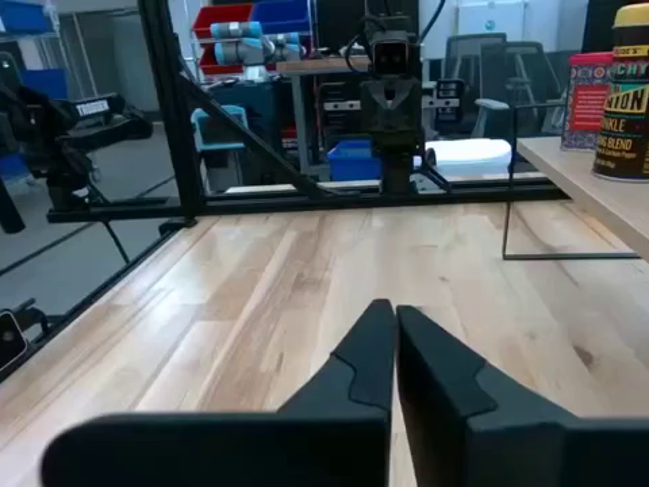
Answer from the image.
Operator: Say the depth of point <541, 125>.
1. 38.5 centimeters
2. 149.6 centimeters
3. 75.9 centimeters
4. 294.7 centimeters
Robot: 4
Operator: Say the depth of point <523, 361>.
1. 73.5 centimeters
2. 34.7 centimeters
Robot: 2
Operator: Say the depth of point <331, 386>.
1. 12.9 centimeters
2. 6.4 centimeters
Robot: 2
Operator: Say the depth of point <331, 158>.
1. 218.5 centimeters
2. 740.9 centimeters
3. 402.3 centimeters
4. 1364.4 centimeters
Robot: 1
Operator: Say the depth of point <100, 390>.
1. 18.1 centimeters
2. 8.8 centimeters
3. 37.3 centimeters
Robot: 3
Operator: Say the depth of point <172, 102>.
1. 111.6 centimeters
2. 30.0 centimeters
3. 72.0 centimeters
4. 46.5 centimeters
Robot: 3
